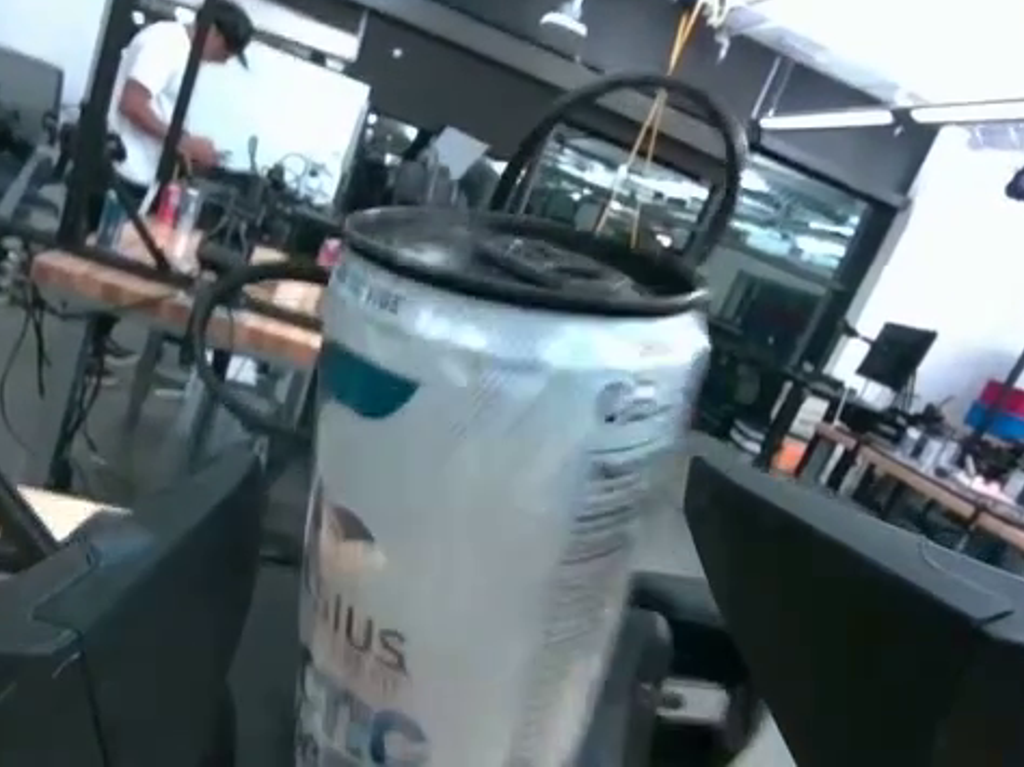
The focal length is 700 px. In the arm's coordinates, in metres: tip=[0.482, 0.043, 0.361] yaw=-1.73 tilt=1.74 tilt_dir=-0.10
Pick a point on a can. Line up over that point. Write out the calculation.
Can: at (495, 487)
Going straight down, the gripper lands at: (419, 682)
Offset right in the picture ≈ -0.002 m
Offset up in the picture ≈ -0.011 m (measured parallel to the ground, though from here the point appears above the landing spot)
Picture right, in the arm's axes = (cos(yaw), sin(yaw)) = (cos(-1.73), sin(-1.73)) = (-0.159, -0.987)
Picture up, in the arm's axes = (-sin(yaw), cos(yaw)) = (0.987, -0.159)
Move = offset right · picture right + offset up · picture up = -0.002 · (-0.159, -0.987) + (-0.011) · (0.987, -0.159) = (-0.011, 0.004) m
New position = tip + move = (0.482, 0.043) + (-0.011, 0.004) = (0.471, 0.047) m
Distance to move = √((-0.011)² + 0.004²) = 0.012 m
Already lined up (within 0.02 m)? 0.012 < 0.02, so yes
